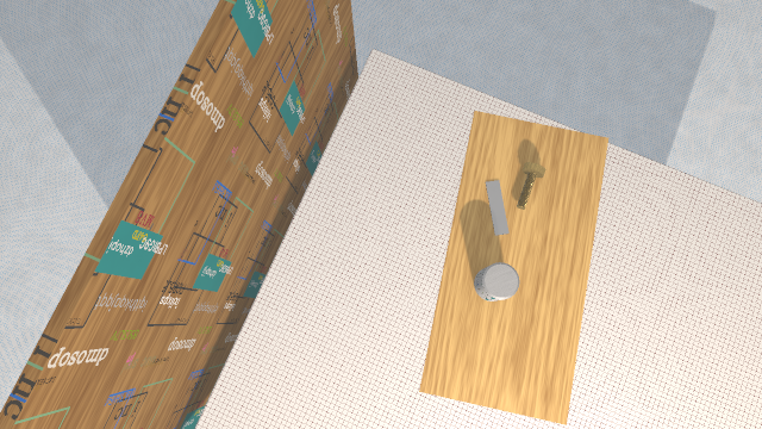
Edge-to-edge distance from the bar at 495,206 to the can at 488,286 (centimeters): 7.1 centimetres
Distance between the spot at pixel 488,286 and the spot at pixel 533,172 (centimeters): 29.3 centimetres
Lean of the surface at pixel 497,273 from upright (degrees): 89 degrees
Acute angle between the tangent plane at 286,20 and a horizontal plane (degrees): 90 degrees
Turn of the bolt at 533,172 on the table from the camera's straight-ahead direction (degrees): 22 degrees
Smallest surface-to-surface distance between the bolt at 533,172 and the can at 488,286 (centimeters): 14.1 centimetres
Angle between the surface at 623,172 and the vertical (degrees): 90 degrees
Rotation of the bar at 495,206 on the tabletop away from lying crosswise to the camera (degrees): 82 degrees
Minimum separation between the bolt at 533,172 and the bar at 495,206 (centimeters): 2.8 centimetres
